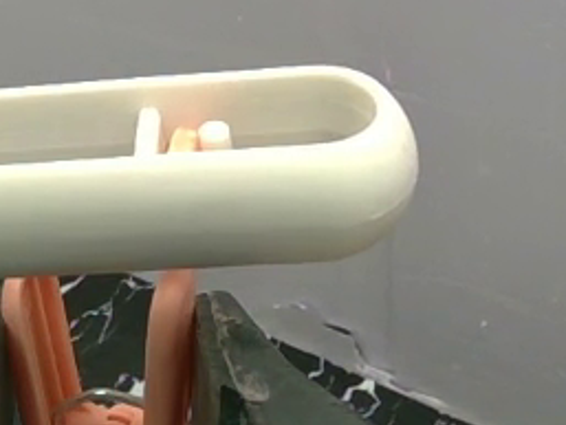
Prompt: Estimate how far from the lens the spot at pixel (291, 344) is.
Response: roughly 69.6 centimeters

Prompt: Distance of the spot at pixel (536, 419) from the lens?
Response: roughly 59.8 centimeters

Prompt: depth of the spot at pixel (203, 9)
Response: roughly 54.5 centimeters

